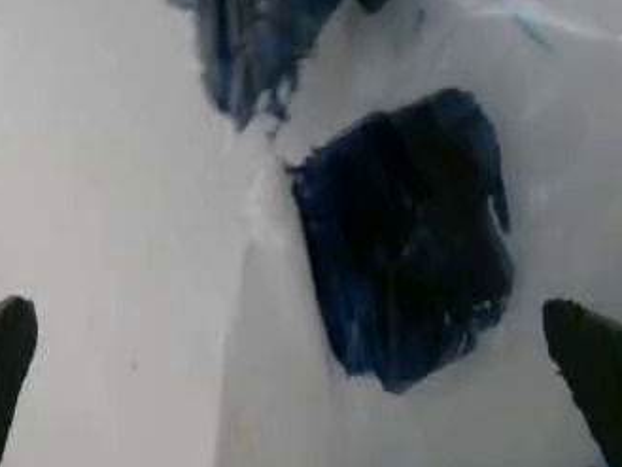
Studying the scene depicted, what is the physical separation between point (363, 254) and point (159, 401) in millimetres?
115

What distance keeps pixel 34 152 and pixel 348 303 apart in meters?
0.14

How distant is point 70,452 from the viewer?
0.864 feet

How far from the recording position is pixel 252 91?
0.14 m

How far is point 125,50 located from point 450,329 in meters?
0.11

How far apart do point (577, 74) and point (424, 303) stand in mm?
42

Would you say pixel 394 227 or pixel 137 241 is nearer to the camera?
pixel 394 227

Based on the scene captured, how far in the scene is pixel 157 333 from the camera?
0.21 meters

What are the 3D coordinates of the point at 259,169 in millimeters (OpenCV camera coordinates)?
(-14, -13, 165)

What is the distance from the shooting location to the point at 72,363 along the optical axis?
0.799 ft

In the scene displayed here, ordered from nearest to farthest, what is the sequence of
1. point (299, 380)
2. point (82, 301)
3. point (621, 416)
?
point (621, 416)
point (299, 380)
point (82, 301)

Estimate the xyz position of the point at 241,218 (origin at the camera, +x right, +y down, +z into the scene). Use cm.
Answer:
(-2.0, -0.3, 17.5)

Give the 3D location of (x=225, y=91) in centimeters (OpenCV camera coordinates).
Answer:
(-1.9, -2.4, 13.9)

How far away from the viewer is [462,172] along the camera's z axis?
0.421 feet

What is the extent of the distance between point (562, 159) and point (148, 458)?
17.0 centimetres

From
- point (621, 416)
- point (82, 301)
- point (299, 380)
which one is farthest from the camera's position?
point (82, 301)

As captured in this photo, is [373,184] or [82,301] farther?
[82,301]

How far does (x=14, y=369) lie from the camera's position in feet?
0.33

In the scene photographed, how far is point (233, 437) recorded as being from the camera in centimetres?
19.8

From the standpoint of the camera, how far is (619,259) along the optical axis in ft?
0.41

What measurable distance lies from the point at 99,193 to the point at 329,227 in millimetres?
107

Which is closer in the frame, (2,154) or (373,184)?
(373,184)

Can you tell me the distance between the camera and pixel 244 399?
190mm
